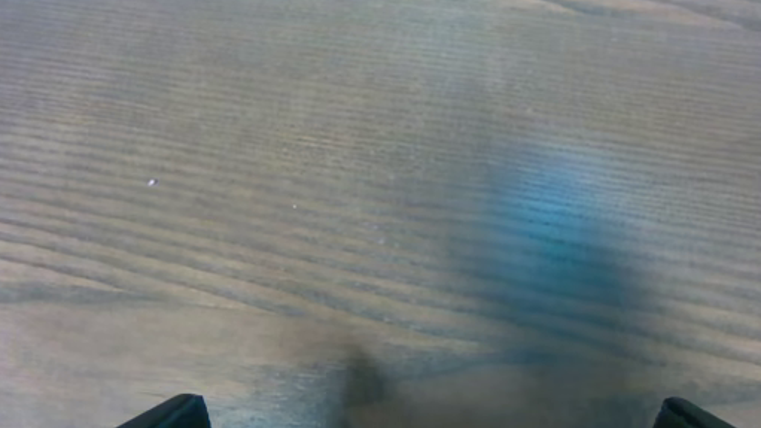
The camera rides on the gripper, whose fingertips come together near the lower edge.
For alignment with the faint bluish sheen at (556, 236), would you move the gripper left or right? Tell me briefly.
right
From the fingertips, how far forward (along the gripper axis) is the faint bluish sheen at (556, 236)? Report lengths in mm. No need to be exact. Tell me briefly.
106 mm along the approach axis.
